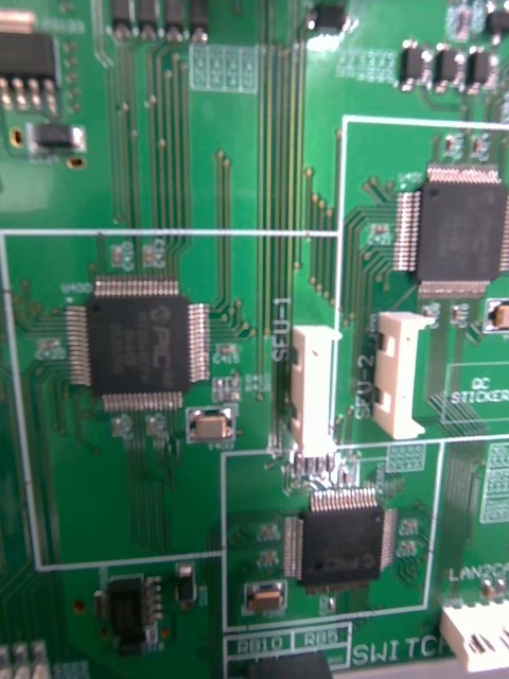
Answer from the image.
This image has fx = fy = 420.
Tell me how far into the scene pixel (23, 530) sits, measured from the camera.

Approximately 4.4 cm.

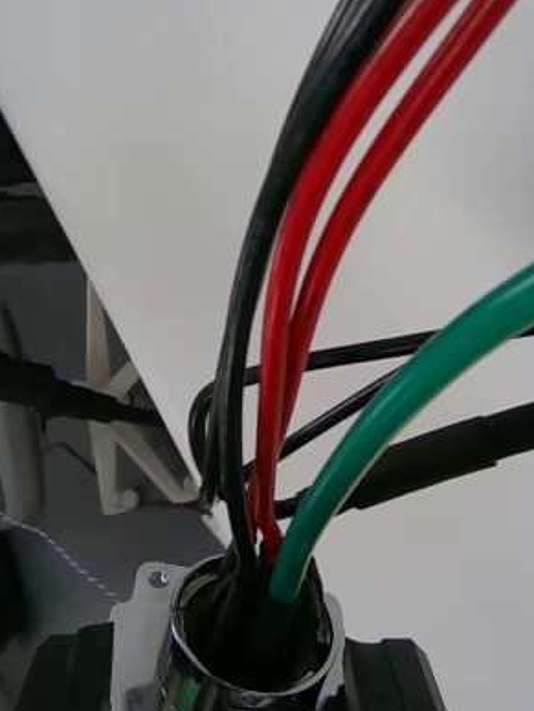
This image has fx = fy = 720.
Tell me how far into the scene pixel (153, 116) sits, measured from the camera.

Approximately 35.7 cm.

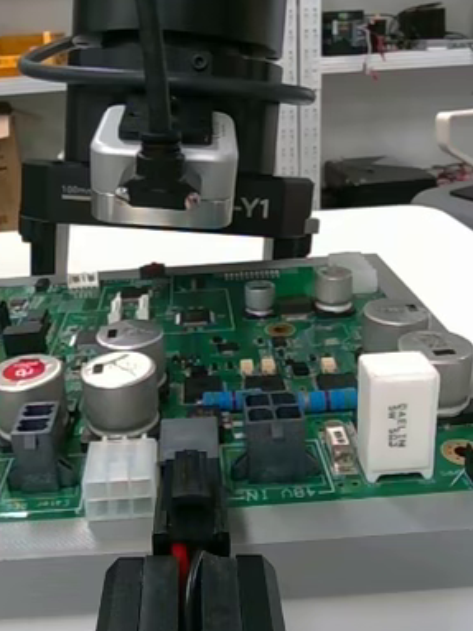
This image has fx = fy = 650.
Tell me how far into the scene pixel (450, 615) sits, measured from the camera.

Approximately 14.6 cm.

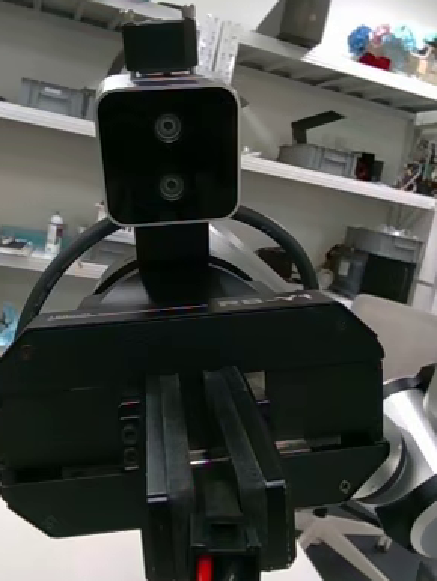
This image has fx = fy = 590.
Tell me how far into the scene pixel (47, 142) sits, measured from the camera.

Approximately 274.4 cm.

